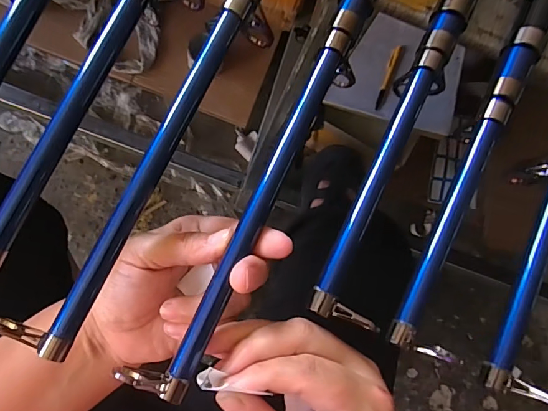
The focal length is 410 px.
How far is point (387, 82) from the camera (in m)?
0.779
